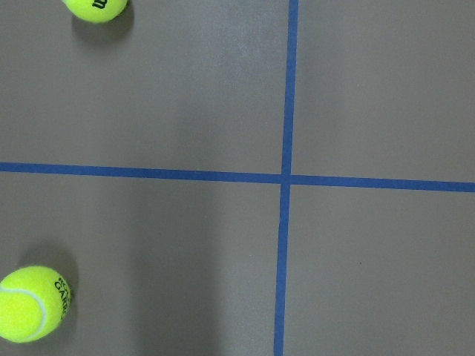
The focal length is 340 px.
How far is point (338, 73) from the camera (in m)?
0.372
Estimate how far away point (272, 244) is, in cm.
36.6
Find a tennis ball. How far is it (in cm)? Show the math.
Location: (35, 293)
Edge pixels: (35, 266), (35, 340)
Size in pixels = 340 − 266 = 74 px
Physical size ≈ 6.7 cm
Distance from the camera = focal length × physical size ÷ size in pixels = 340 × 6.7 ÷ 74 = 30.8 cm
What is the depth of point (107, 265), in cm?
36.7
